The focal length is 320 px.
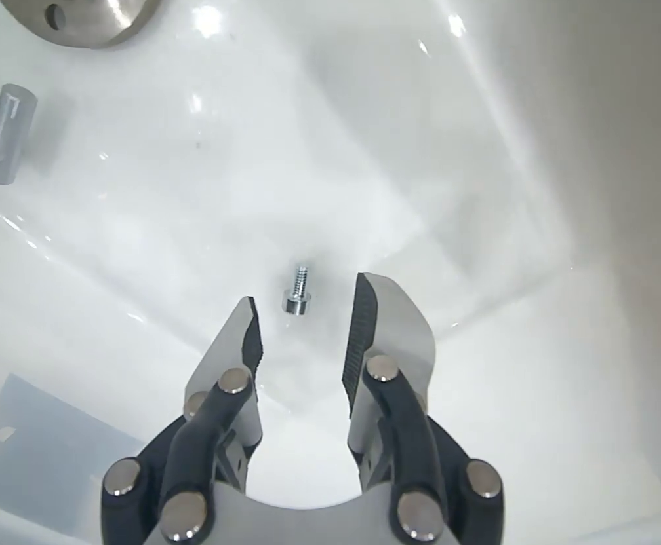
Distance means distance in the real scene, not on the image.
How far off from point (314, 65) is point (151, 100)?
6.0 centimetres

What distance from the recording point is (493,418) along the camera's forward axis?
0.705 feet

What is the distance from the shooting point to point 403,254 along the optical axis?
14.5 centimetres

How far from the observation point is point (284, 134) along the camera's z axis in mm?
117

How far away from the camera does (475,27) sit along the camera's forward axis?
0.322 ft

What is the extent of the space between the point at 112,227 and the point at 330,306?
10.9 centimetres

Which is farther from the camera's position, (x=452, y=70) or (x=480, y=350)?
(x=480, y=350)

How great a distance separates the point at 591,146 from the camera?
0.117 m

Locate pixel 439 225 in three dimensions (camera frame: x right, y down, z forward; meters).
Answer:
(0.046, -0.019, 0.137)

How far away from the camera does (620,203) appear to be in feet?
0.422

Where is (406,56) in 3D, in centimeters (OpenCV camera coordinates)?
(2.5, -7.0, 10.3)

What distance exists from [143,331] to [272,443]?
0.132 meters

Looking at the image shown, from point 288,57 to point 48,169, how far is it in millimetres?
109

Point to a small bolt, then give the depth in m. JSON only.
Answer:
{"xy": [298, 297], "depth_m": 0.152}

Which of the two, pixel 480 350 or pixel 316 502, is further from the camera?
pixel 316 502

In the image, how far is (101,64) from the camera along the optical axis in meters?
0.103

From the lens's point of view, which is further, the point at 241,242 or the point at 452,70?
the point at 241,242

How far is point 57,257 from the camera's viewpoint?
145 mm
